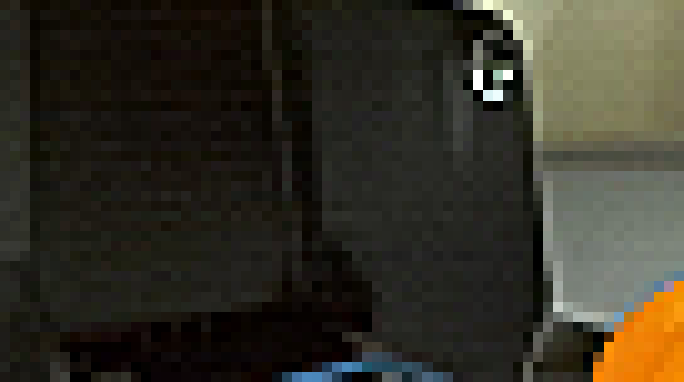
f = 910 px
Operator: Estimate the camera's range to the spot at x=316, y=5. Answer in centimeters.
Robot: 64.7 cm
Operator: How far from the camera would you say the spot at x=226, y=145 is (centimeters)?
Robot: 63.0 cm
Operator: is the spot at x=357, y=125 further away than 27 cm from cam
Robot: Yes
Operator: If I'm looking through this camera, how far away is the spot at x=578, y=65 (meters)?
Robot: 1.219 m
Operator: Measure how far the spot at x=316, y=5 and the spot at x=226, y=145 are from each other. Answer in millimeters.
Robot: 118 mm
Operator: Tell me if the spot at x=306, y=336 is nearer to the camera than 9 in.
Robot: No
